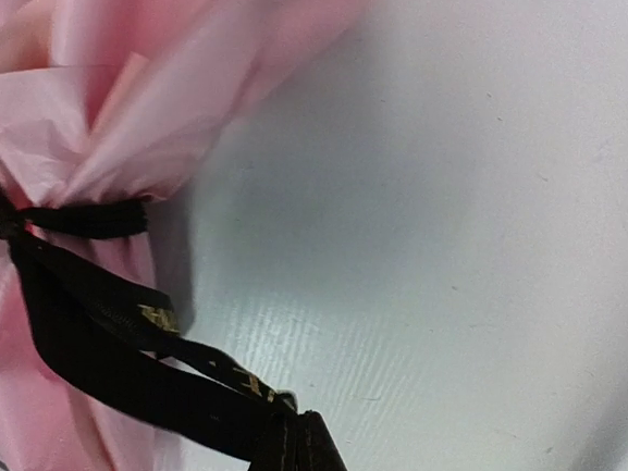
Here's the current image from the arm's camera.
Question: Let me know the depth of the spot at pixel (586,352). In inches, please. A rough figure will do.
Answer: The camera is 8 inches from the spot at pixel (586,352).

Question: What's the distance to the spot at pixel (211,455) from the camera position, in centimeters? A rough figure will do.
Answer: Depth: 19 centimeters.

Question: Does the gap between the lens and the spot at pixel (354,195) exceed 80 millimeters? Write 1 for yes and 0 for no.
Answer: 1

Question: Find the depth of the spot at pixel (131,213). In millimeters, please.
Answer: About 128 millimeters from the camera.

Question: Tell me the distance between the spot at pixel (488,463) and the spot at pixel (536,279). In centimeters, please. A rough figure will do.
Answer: Somewhere around 13 centimeters.

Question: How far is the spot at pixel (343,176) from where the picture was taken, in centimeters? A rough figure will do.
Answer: Its depth is about 17 centimeters.

